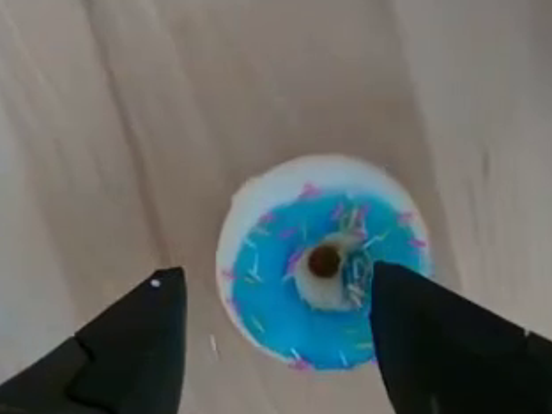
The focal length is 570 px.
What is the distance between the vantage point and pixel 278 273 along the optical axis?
0.417 ft

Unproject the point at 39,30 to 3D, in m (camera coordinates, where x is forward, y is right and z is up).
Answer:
(0.124, -0.054, 0.040)

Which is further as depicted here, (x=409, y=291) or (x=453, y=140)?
(x=453, y=140)

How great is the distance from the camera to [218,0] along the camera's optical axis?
12.9cm

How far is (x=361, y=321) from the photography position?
131 mm

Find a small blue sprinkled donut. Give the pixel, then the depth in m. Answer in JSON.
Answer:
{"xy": [322, 285], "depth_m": 0.130}

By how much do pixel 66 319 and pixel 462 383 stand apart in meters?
0.096

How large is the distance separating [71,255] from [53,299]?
12mm

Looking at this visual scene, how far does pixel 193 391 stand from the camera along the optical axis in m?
0.145

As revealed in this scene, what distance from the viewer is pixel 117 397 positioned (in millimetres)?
60

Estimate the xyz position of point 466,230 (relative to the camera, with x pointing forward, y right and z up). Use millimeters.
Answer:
(149, 47, -6)

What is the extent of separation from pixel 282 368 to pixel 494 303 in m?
0.057

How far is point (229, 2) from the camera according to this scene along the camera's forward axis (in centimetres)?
13.0

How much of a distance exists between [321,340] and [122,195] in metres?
0.056

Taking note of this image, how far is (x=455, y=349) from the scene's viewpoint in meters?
0.077

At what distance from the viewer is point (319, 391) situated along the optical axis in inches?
5.93

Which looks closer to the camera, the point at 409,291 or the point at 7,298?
the point at 409,291

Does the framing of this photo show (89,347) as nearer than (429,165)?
Yes
